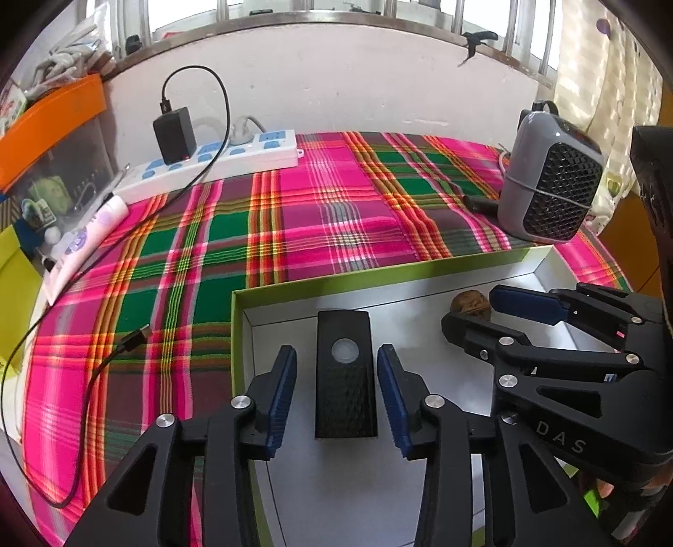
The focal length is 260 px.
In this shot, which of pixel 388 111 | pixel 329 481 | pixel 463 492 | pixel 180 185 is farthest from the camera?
pixel 388 111

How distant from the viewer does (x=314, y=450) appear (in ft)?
0.35

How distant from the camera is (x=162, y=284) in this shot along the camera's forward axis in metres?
0.17

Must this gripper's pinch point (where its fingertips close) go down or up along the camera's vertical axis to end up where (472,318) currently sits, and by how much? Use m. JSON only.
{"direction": "up", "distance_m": 0.018}

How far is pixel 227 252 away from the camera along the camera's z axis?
0.19 m

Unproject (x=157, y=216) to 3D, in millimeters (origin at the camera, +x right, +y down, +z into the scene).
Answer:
(-192, -75, 223)

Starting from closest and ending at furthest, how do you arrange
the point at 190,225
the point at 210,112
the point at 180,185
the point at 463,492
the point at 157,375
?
the point at 463,492
the point at 157,375
the point at 190,225
the point at 180,185
the point at 210,112

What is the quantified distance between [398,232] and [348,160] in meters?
0.14

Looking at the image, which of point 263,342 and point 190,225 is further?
point 190,225

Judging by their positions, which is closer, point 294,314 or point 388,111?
point 294,314

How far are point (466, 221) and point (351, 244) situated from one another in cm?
11.6

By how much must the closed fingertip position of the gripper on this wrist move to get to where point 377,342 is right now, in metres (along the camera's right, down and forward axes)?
(0.024, -0.003, 0.014)

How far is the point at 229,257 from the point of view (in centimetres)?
18.3

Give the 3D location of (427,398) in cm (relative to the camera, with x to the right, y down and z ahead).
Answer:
(3.0, 3.7, 7.6)

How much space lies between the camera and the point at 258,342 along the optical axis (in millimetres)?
142

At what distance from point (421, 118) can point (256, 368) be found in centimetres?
49.8

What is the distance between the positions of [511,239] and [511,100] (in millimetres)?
453

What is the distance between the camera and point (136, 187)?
23.0 centimetres

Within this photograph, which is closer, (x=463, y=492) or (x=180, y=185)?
(x=463, y=492)

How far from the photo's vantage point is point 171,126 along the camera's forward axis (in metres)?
0.21

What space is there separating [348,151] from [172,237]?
0.24 meters

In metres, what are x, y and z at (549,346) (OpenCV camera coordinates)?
(0.157, 0.045, 0.140)

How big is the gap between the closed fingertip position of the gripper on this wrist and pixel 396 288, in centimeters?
5.2

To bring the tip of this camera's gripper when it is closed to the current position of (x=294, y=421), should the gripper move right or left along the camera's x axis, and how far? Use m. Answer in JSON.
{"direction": "left", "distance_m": 0.021}

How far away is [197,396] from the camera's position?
12.1cm

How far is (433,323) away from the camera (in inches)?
5.99

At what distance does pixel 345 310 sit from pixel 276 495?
0.10m
